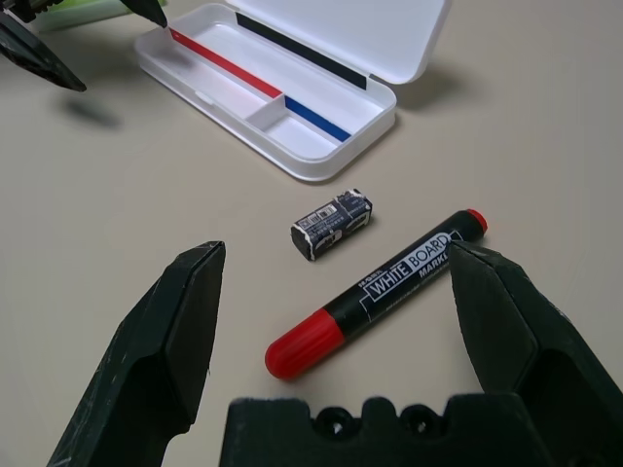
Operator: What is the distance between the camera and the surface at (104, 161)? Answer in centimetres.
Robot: It's about 23.8 cm away.
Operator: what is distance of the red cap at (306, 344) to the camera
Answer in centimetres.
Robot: 15.7 cm or so.
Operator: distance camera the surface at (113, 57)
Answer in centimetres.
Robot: Close to 30.5 cm.
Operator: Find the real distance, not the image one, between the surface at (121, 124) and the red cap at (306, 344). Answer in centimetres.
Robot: It's about 19.9 cm.
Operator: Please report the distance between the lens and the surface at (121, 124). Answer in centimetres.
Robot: Around 25.7 cm.
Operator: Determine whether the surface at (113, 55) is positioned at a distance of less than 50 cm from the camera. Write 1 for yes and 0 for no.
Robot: 1
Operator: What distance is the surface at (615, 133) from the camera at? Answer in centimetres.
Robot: The surface at (615, 133) sits about 23.5 cm away.
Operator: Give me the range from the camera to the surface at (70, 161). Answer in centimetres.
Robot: Its depth is about 24.0 cm.
